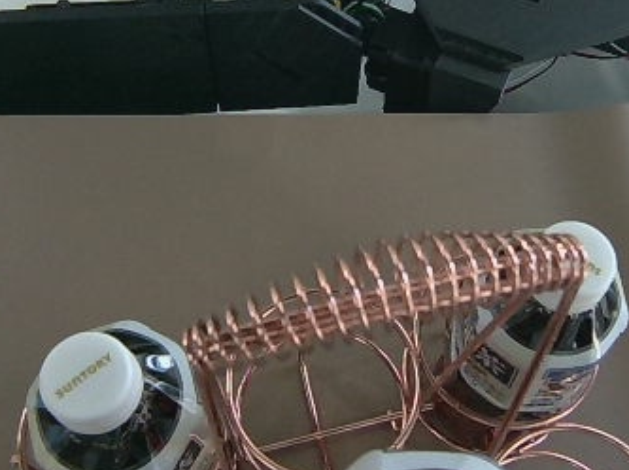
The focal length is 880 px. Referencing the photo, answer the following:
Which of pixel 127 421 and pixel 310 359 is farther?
pixel 310 359

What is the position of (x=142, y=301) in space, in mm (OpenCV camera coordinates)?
(-101, 38, 533)

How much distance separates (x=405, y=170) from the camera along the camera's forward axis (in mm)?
575

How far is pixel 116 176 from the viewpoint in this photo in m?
0.57

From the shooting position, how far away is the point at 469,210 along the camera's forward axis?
56.4 cm

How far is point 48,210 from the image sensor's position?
21.92 inches

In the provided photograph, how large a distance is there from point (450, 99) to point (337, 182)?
0.10m

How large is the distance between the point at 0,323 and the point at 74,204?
8.3 centimetres

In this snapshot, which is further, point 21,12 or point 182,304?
point 21,12

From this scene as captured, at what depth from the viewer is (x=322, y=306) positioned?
23.1 cm

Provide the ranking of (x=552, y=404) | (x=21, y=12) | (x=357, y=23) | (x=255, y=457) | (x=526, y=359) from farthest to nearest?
(x=357, y=23)
(x=21, y=12)
(x=255, y=457)
(x=552, y=404)
(x=526, y=359)

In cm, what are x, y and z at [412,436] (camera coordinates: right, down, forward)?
(5.5, 11.2, 49.9)

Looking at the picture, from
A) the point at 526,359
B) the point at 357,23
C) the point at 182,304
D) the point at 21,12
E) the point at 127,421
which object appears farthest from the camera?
the point at 357,23

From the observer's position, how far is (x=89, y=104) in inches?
24.98

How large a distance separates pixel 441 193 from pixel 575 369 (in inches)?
8.88

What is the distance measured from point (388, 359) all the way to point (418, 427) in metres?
0.04

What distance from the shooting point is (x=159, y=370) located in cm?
32.2

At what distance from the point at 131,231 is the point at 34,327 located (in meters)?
0.08

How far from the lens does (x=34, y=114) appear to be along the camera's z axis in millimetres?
636

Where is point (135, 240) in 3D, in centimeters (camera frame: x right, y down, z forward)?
(-10.9, 0.3, 55.0)

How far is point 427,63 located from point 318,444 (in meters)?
0.27

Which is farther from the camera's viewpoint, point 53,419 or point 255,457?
point 255,457

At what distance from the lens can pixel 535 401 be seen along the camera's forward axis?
15.21 inches
